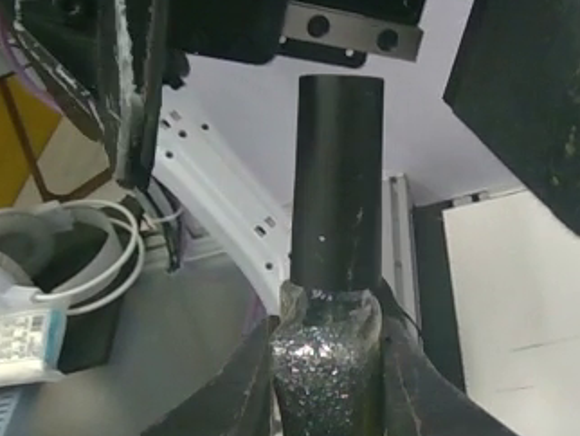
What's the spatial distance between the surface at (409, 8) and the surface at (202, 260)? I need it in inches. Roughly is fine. Around 27 in.
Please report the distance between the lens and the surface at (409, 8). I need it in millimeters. Around 190 mm.
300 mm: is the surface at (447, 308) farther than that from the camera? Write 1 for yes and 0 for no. 1
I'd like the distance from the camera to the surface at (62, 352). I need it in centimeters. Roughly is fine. Around 79 cm.
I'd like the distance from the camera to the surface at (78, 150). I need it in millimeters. Around 3027 mm.
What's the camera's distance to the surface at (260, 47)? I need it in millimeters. Around 178 mm.
